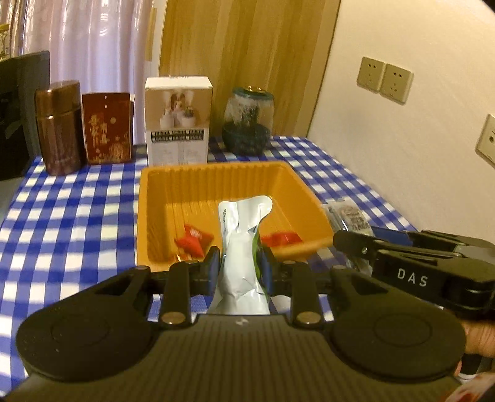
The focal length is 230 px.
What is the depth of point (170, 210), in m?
0.39
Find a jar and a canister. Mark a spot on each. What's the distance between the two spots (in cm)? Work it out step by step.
Jar: at (247, 122), depth ≈ 52.5 cm
Canister: at (58, 127), depth ≈ 34.5 cm
Gap across the image ≈ 38.7 cm
Depth gap = 52.5 − 34.5 = 18.0 cm
Total distance = √(gap across the image² + depth gap²) = √(38.7² + 18.0²) = 42.7 cm
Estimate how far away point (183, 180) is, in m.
0.39
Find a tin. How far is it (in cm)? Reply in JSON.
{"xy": [106, 127], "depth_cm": 41.2}
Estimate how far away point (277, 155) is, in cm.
62.6
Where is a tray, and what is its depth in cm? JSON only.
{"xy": [309, 201], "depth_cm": 36.9}
